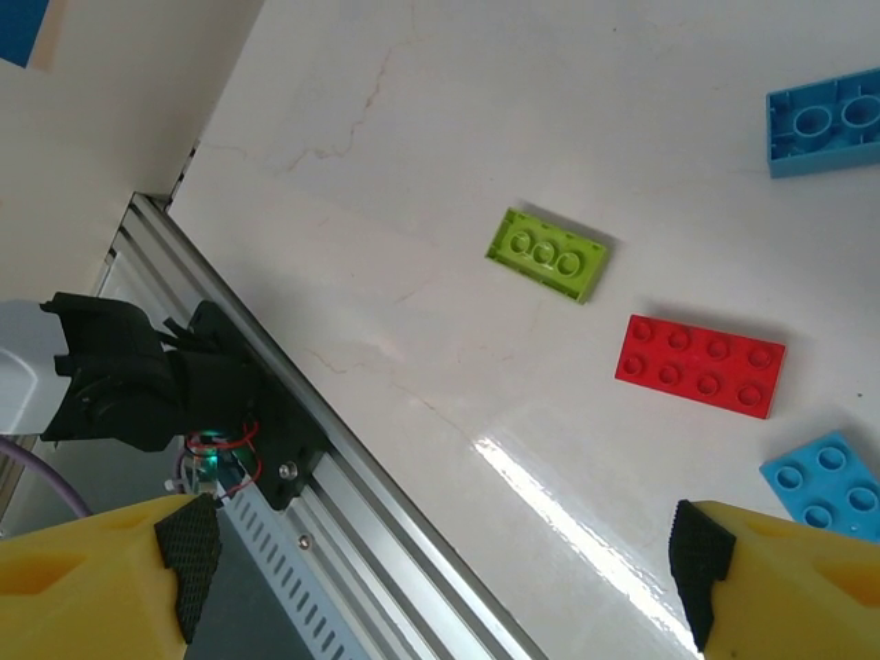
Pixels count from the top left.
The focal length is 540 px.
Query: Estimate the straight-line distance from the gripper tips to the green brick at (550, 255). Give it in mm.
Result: approximately 221mm
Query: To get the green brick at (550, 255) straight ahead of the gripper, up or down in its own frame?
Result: down
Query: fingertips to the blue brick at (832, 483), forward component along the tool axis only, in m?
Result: approximately 0.087m
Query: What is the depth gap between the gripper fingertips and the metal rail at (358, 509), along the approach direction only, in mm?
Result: approximately 198mm
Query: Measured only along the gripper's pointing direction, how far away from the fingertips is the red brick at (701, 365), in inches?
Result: approximately 5.3in
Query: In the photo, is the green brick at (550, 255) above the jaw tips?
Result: yes
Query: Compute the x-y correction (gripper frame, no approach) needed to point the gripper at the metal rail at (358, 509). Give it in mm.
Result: left by 56mm, down by 196mm
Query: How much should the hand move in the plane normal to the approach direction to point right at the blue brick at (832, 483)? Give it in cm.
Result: right by 14.7cm, down by 7.0cm
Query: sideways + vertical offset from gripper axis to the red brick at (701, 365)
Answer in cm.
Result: right by 11.2cm, down by 4.6cm
